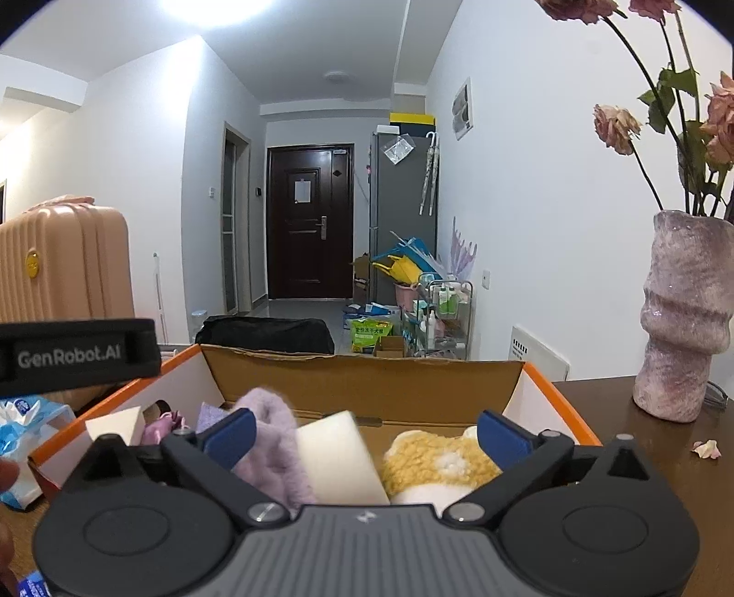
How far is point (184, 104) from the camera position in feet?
6.369

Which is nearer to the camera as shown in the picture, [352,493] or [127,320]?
[127,320]

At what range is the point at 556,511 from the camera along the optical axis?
5.1 centimetres

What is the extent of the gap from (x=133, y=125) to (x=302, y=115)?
245.2 cm

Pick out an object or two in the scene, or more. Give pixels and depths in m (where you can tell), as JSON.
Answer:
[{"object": "mauve vase", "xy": [683, 321]}, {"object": "white sponge", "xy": [337, 459], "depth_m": 0.153}, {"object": "petal", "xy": [707, 448]}]

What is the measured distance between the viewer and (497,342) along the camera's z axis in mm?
1481

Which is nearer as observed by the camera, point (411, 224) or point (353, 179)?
point (411, 224)

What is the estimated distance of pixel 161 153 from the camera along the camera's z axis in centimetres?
204.0

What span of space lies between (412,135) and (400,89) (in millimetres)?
929

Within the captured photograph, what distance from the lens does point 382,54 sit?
8.121 feet

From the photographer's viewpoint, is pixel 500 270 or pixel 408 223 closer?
pixel 500 270

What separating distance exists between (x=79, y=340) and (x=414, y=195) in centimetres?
286.6

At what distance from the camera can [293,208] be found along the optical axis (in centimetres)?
432.8

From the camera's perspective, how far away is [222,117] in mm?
2639

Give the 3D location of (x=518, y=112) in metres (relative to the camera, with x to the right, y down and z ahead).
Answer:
(0.605, -0.881, 1.073)

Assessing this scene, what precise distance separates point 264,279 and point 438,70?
341.0 cm

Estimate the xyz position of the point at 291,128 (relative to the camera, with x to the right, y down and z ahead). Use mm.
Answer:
(-1038, -2734, 3941)

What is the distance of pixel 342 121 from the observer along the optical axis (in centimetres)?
391.9
